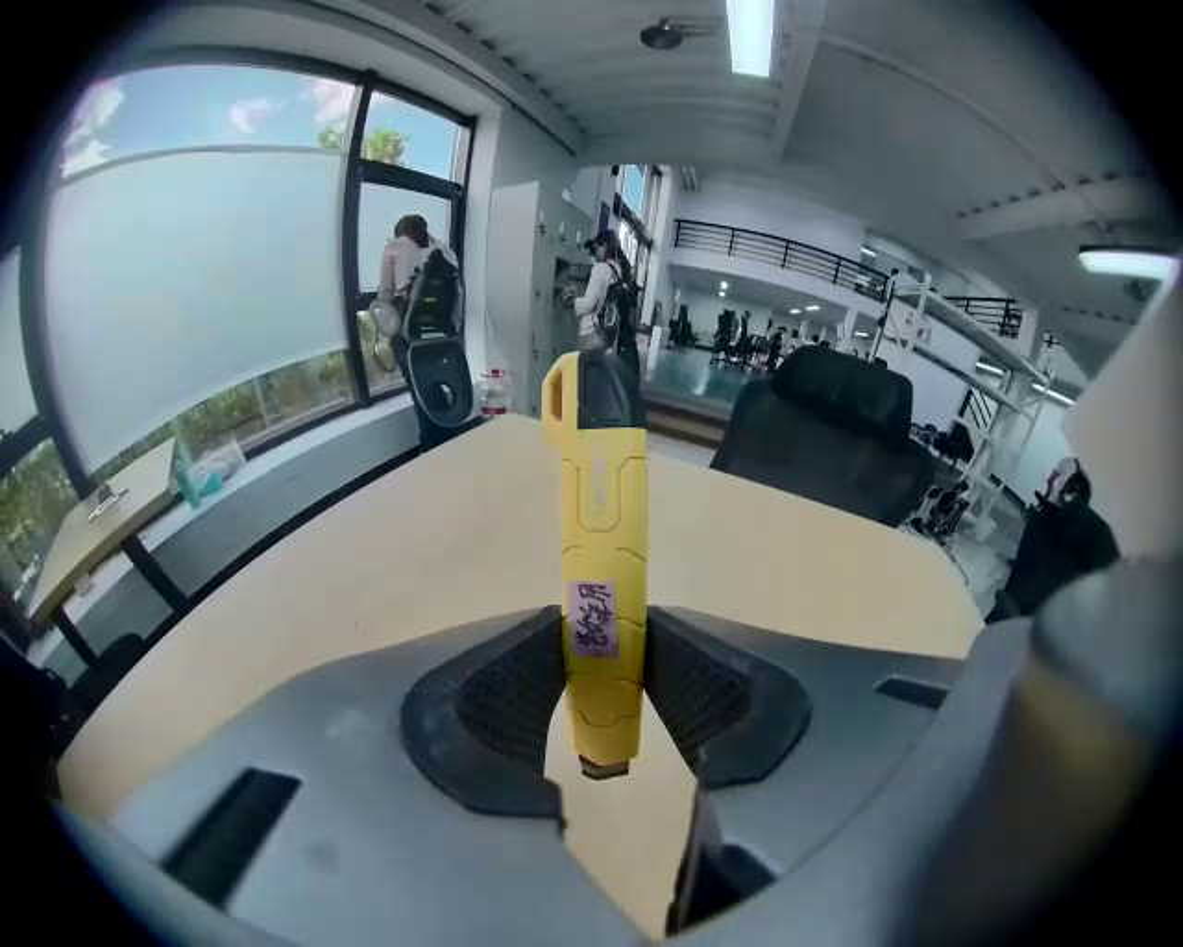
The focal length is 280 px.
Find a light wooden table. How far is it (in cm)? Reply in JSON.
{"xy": [372, 557], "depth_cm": 27.3}
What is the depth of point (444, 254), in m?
1.037
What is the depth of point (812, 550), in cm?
35.7
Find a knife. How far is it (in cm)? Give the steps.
Pixel: (601, 557)
Endpoints: (562, 567), (645, 560)
Size in the image = sqrt((645 - 562)^2 + (567 - 560)^2) = 83 px
True size ≈ 2.7 cm
Depth = focal length * true size / size in the image = 280 * 2.7 / 83 = 9.1 cm
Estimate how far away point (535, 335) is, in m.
1.989
